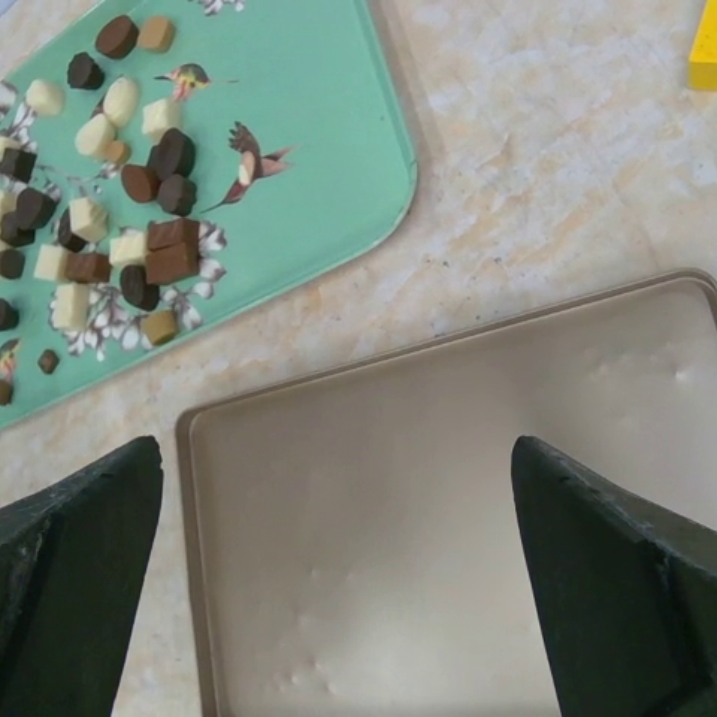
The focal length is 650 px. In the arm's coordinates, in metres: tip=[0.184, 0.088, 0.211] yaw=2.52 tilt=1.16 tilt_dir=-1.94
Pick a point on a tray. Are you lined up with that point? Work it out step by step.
Tray: at (365, 601)
Spot straight below the gripper: (542, 482)
Error right in the image ≈ -0.101 m
Error up in the image ≈ -0.062 m
Image right, in the arm's axes = (cos(yaw), sin(yaw)) = (cos(2.52), sin(2.52)) = (-0.813, 0.582)
Image up, in the arm's axes = (-sin(yaw), cos(yaw)) = (-0.582, -0.813)
Move = error right · image right + error up · image up = -0.101 · (-0.813, 0.582) + (-0.062) · (-0.582, -0.813) = (0.118, -0.008) m
Target = tip + move = (0.184, 0.088) + (0.118, -0.008) = (0.302, 0.080) m
Length of the move = √(0.118² + (-0.008)²) = 0.118 m
Lined up (within 0.02 m)? 0.118 ≥ 0.02, so no
